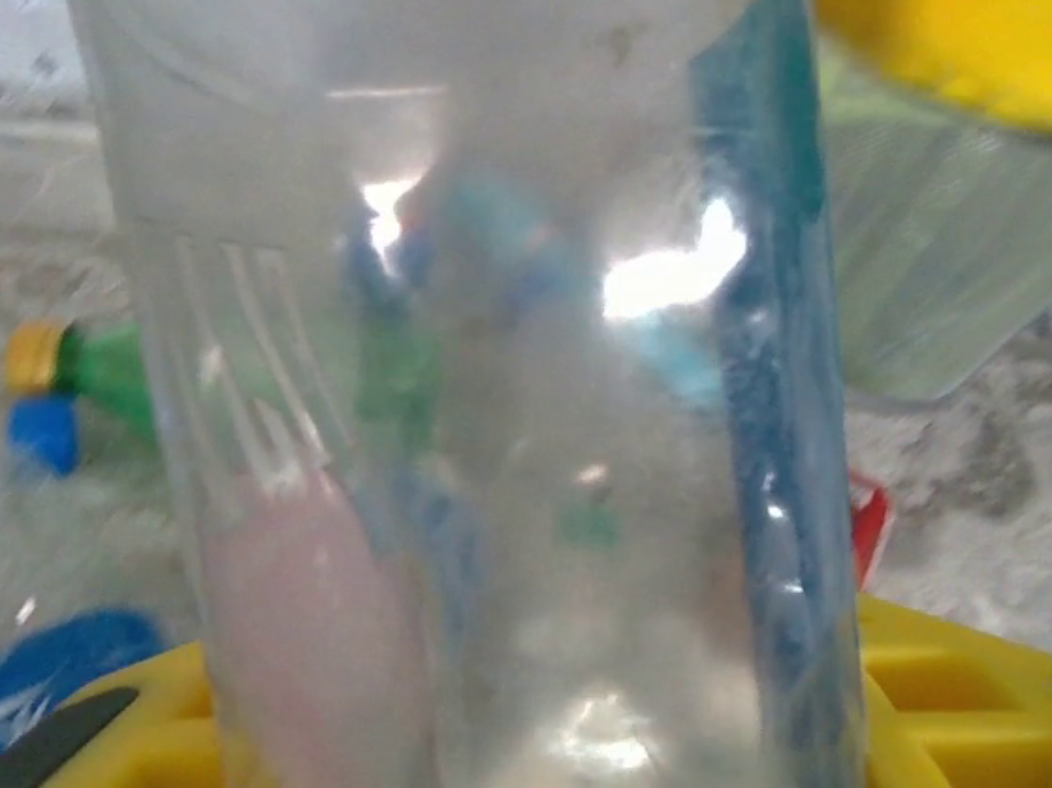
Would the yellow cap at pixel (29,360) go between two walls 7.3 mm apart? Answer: no
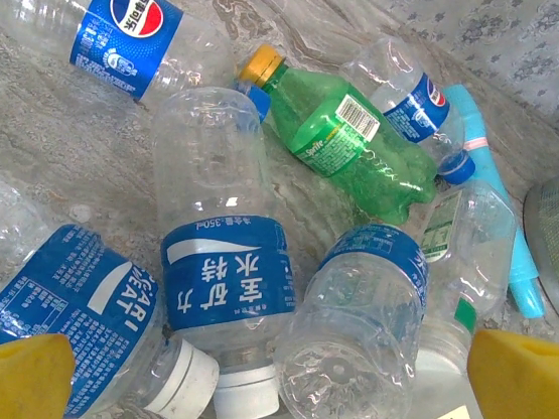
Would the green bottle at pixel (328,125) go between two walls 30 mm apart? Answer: no
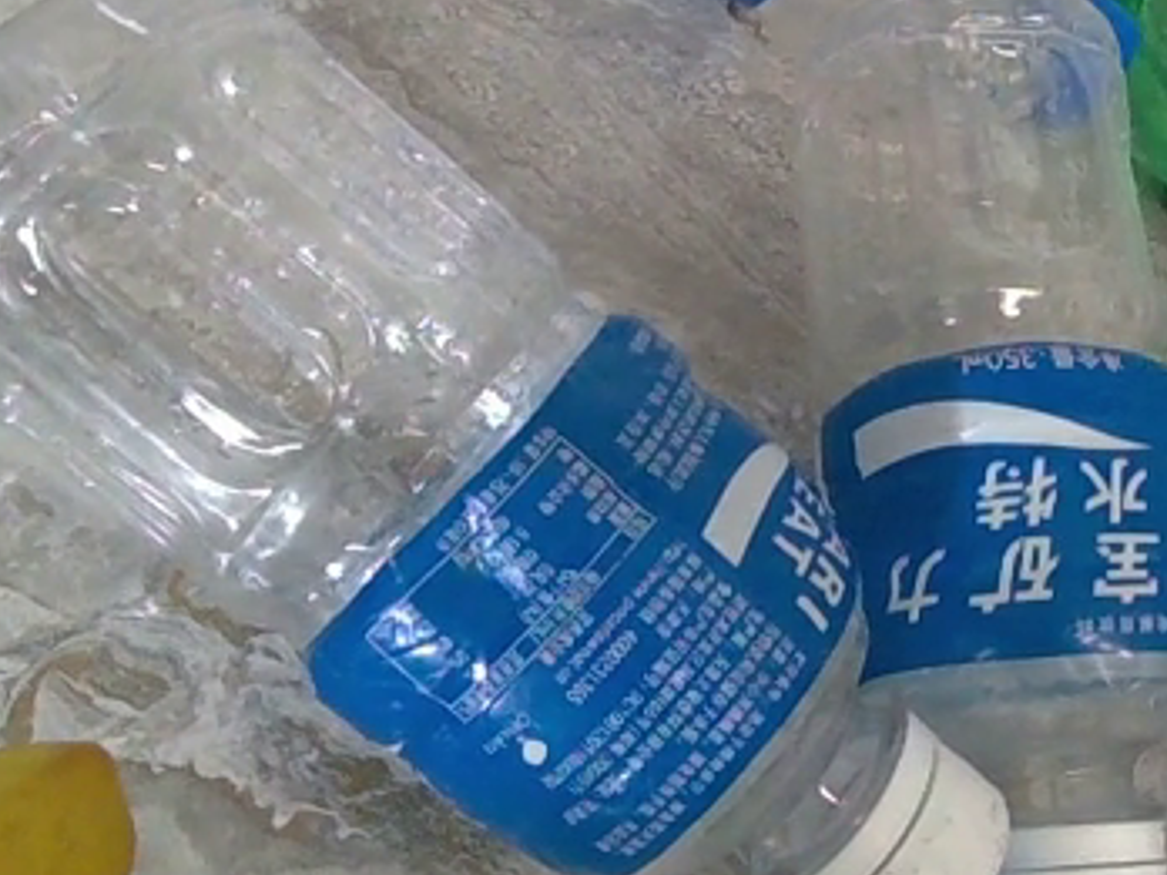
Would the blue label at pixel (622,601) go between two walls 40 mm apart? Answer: no
